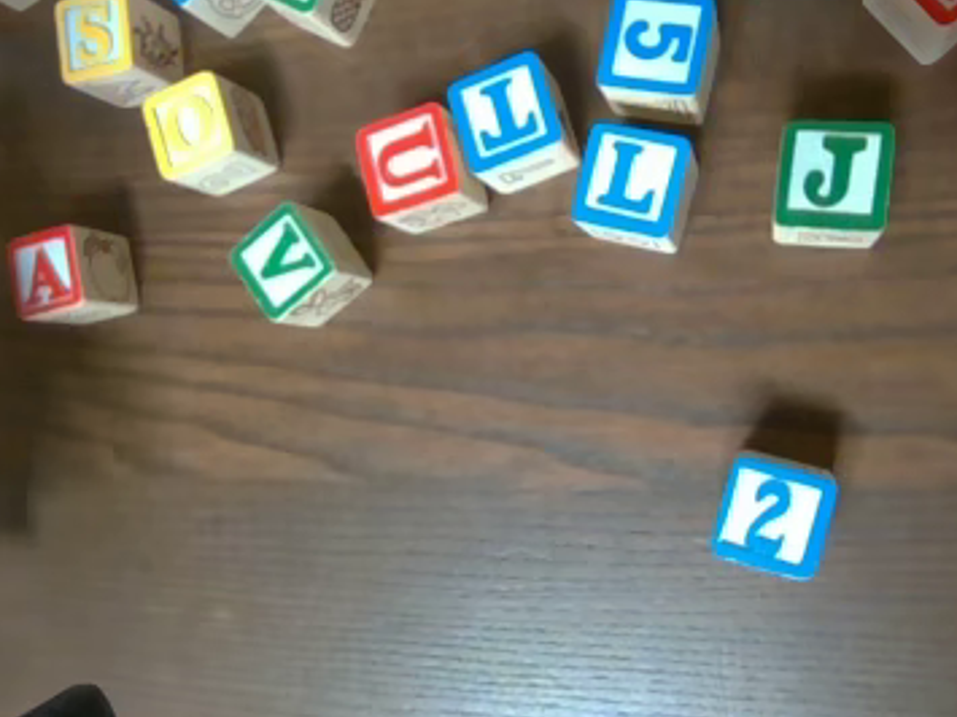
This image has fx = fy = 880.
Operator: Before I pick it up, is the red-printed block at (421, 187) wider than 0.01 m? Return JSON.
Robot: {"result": true}
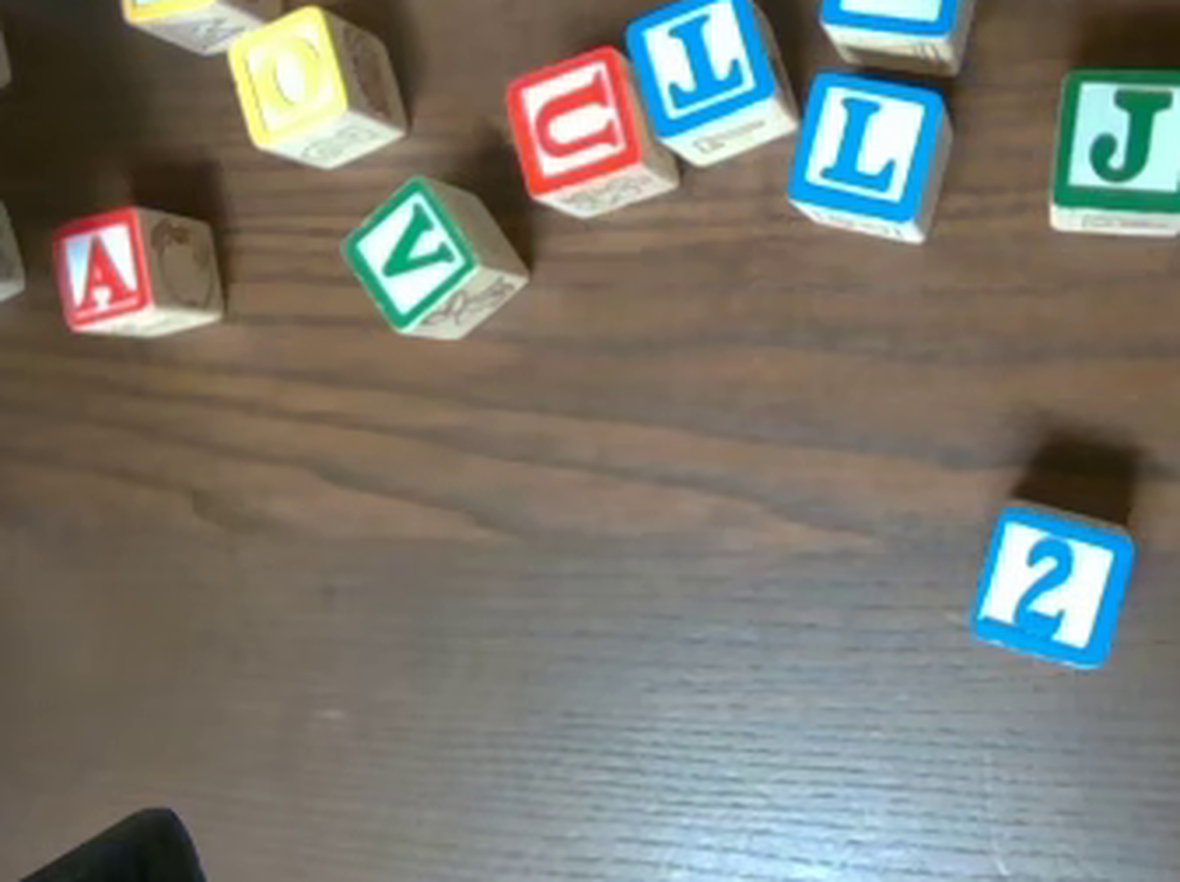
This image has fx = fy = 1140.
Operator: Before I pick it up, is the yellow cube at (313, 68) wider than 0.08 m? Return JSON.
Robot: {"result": false}
